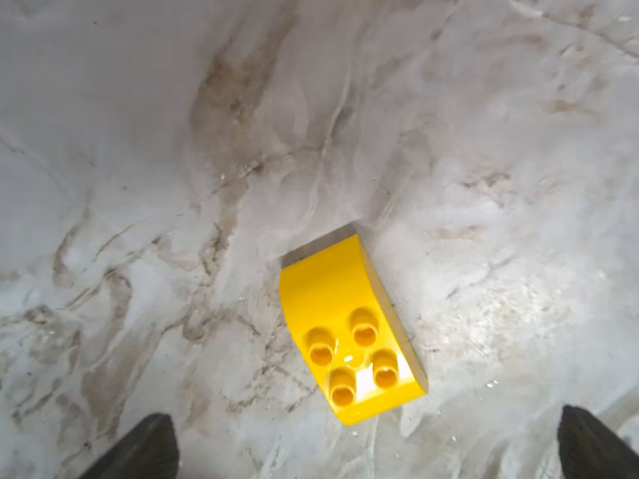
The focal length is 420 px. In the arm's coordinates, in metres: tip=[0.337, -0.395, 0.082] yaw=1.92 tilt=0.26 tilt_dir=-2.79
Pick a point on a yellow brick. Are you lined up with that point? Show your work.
Yellow brick: pixel (350, 332)
Spot straight below the gripper: (367, 324)
Offset right in the image ≈ -0.006 m
Offset up in the image ≈ -0.004 m
Image right, in the arm's axes = (cos(yaw), sin(yaw)) = (cos(1.92), sin(1.92)) = (-0.342, 0.940)
Image up, in the arm's axes = (-sin(yaw), cos(yaw)) = (-0.940, -0.342)
Move = offset right · image right + offset up · image up = -0.006 · (-0.342, 0.940) + (-0.004) · (-0.940, -0.342) = (0.006, -0.004) m
Target = tip + move = (0.337, -0.395) + (0.006, -0.004) = (0.343, -0.399) m
Length of the move = √(0.006² + (-0.004)²) = 0.007 m
Lined up (within 0.02 m)? 0.007 < 0.02, so yes
